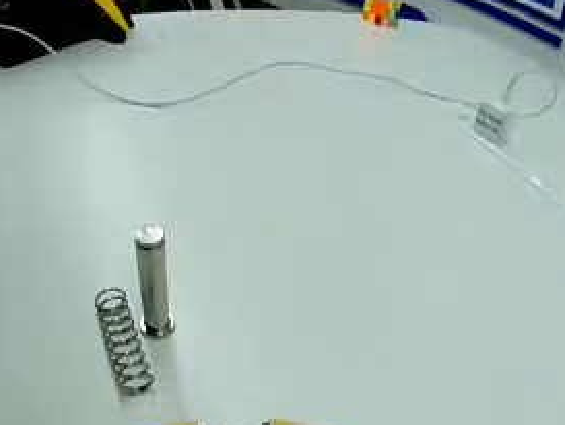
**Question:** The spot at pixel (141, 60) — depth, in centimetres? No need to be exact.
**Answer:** 47 centimetres

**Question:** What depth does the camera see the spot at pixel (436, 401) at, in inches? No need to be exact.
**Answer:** 7 inches

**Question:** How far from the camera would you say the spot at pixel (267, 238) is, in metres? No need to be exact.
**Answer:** 0.25 metres

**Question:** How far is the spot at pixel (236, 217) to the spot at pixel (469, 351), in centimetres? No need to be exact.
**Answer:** 16 centimetres

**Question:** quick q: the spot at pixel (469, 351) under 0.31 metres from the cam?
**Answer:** yes

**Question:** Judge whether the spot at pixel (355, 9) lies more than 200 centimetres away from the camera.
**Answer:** yes

